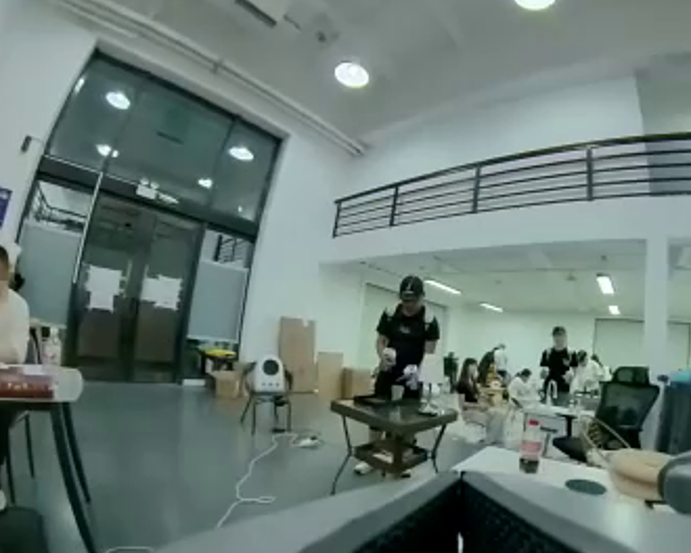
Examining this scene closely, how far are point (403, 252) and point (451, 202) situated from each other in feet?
3.355

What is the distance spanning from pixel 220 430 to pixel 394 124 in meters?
5.598

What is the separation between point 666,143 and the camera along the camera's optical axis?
218.8 cm

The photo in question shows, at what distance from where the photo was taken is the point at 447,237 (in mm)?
4092

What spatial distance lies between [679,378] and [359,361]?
243.76 inches

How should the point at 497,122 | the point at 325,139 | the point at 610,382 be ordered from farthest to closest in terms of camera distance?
the point at 325,139
the point at 497,122
the point at 610,382

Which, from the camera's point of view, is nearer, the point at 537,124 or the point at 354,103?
the point at 537,124

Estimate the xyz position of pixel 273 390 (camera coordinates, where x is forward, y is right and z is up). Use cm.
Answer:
(330.7, -79.8, -117.0)

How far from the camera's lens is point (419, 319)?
92.18 inches

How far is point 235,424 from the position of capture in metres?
3.347

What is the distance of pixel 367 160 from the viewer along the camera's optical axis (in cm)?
640.1

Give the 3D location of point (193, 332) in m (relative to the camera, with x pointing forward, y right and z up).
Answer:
(5.175, -2.477, -0.830)

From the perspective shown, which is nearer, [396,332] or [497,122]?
[396,332]

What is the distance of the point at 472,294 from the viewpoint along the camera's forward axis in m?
6.011

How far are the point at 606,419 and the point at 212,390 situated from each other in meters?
5.183

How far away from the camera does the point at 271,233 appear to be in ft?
19.037

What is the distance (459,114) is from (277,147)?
11.136 feet

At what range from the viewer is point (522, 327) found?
5.357m

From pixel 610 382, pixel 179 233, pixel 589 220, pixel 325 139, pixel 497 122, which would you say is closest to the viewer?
pixel 610 382

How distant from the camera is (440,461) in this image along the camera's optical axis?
2.541 meters

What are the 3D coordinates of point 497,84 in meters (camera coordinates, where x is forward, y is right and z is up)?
(4.102, 2.068, 3.005)

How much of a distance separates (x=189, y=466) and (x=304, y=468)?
897mm

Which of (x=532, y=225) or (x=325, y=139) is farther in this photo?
(x=325, y=139)
